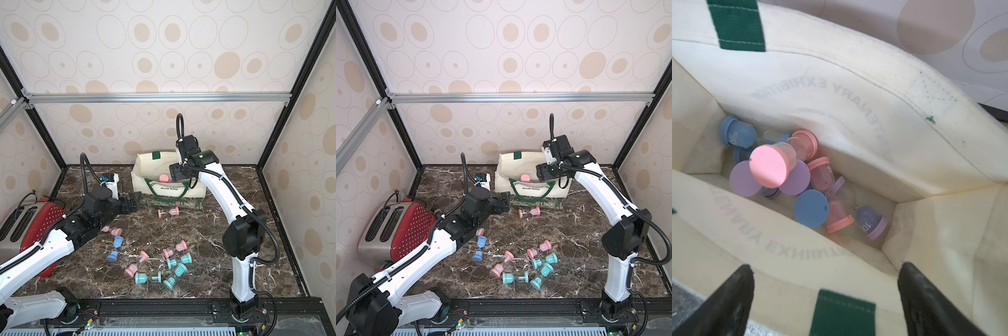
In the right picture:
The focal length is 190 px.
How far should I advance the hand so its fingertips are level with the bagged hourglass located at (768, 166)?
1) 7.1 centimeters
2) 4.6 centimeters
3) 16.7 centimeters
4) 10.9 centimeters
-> 4
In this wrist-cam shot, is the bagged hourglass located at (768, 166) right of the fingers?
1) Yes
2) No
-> 2
